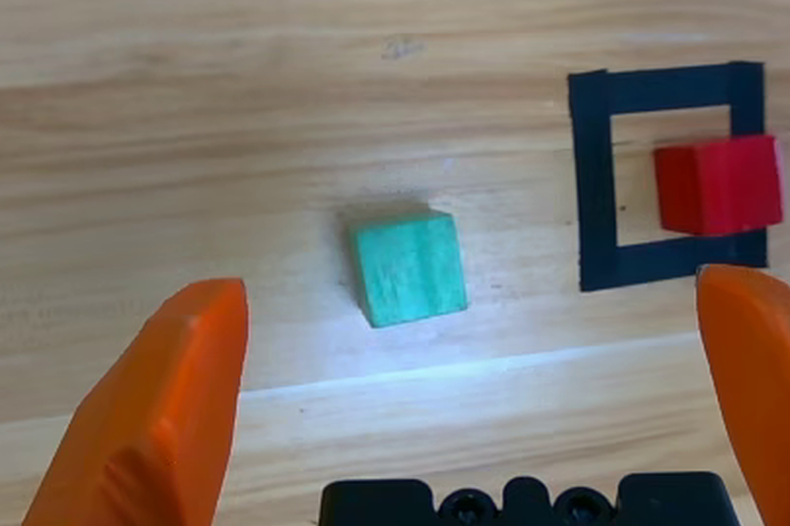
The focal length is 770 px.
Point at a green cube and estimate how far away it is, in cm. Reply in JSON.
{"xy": [407, 270], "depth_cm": 31.2}
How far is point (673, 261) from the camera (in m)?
0.379
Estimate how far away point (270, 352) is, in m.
0.346
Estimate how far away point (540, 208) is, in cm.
36.3
